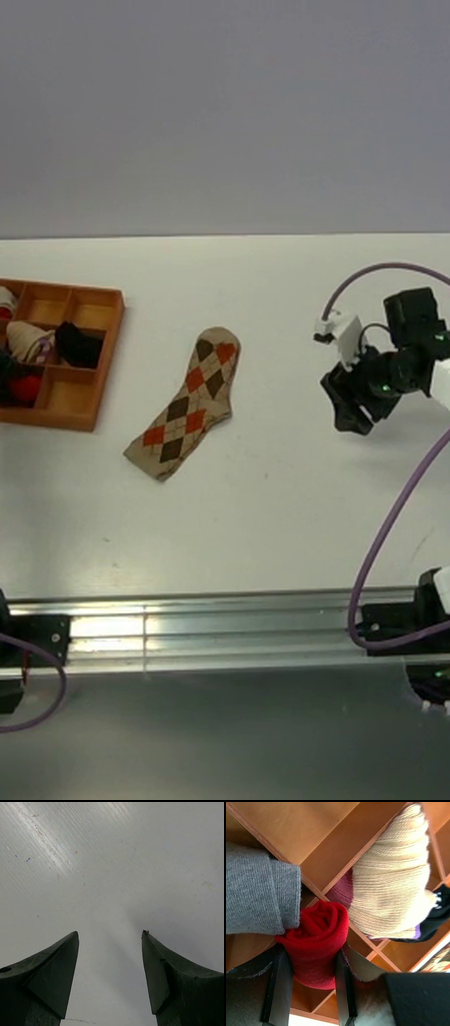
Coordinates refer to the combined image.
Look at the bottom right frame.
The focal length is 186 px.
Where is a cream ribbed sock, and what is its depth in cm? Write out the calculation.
Position in the image: (391, 879)
Edges: (385, 830), (394, 937)
Size in pixels = sqrt((394 - 385)^2 + (937 - 830)^2) = 107 px
True size ≈ 7.4 cm
Distance = focal length * true size / size in pixels = 186 * 7.4 / 107 = 12.9 cm
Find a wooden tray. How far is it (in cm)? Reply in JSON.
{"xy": [314, 827], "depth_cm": 13.6}
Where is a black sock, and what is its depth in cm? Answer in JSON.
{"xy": [443, 900], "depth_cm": 16.1}
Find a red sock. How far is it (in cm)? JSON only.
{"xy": [319, 934], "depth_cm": 10.1}
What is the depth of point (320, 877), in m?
0.12
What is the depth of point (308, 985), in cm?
12.3
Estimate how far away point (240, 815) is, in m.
0.08
